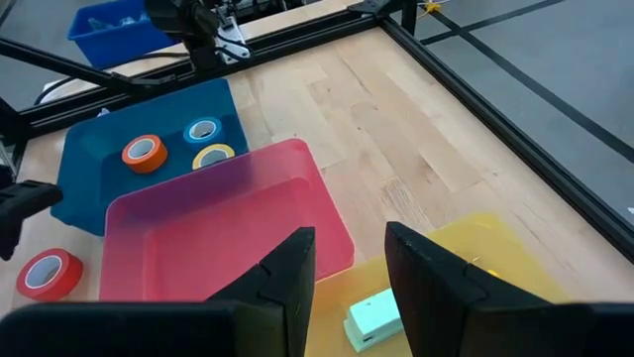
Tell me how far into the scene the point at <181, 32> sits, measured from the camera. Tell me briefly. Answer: In camera coordinates, the point at <181, 32> has a depth of 54.9cm.
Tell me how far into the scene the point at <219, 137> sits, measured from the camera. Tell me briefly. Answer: In camera coordinates, the point at <219, 137> has a depth of 49.7cm.
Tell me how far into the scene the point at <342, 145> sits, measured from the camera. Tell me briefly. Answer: In camera coordinates, the point at <342, 145> has a depth of 48.8cm.
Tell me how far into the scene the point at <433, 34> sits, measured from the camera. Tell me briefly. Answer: In camera coordinates, the point at <433, 34> has a depth of 231.6cm.
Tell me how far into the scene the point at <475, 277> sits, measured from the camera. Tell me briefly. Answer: In camera coordinates, the point at <475, 277> has a depth of 6.7cm.
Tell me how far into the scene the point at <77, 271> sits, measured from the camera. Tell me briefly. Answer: In camera coordinates, the point at <77, 271> has a depth of 39.4cm.
